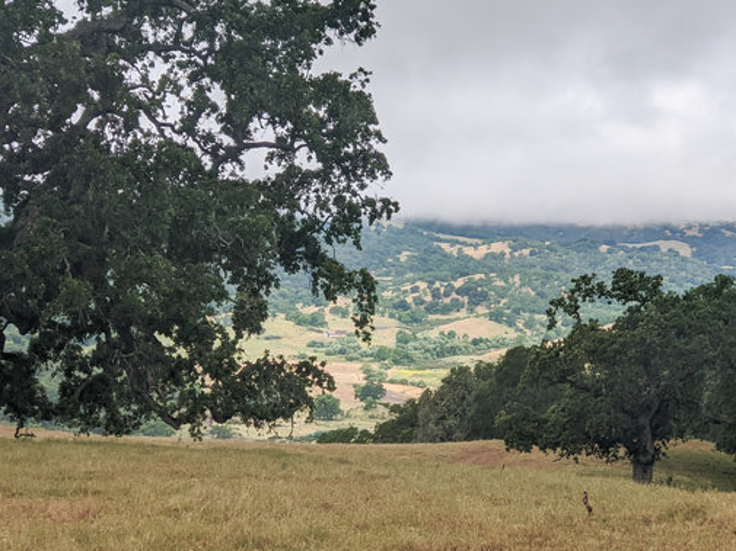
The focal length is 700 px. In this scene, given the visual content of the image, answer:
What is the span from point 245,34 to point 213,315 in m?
10.3

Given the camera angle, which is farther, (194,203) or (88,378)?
(88,378)

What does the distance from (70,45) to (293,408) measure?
14320 mm

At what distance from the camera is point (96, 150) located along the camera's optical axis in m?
23.2

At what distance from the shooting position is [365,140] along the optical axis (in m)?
27.0

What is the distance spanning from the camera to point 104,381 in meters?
26.8

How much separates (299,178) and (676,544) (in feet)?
62.4

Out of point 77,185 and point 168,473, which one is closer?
point 168,473

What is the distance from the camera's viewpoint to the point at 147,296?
22.9 meters

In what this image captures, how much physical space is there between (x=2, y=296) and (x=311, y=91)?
13096 mm

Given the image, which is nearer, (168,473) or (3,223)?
(168,473)

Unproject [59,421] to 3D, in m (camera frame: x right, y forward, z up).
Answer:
(-12.41, 28.36, -5.86)

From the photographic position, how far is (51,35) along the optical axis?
75.4 feet

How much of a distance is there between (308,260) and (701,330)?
20649 mm

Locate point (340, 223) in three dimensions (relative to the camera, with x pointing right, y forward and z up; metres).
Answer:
(-1.09, 27.47, 2.03)

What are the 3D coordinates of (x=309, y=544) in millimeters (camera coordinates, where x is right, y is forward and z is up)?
(-951, 11554, -4363)

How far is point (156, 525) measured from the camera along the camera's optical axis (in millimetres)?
12021

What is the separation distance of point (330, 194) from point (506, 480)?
1250 cm

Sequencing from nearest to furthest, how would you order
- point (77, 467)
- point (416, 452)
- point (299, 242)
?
point (77, 467), point (299, 242), point (416, 452)

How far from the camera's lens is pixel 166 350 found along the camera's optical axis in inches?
1004

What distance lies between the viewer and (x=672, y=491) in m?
20.5

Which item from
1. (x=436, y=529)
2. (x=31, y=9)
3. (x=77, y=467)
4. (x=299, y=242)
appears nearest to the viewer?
(x=436, y=529)

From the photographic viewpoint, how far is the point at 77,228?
2279 centimetres
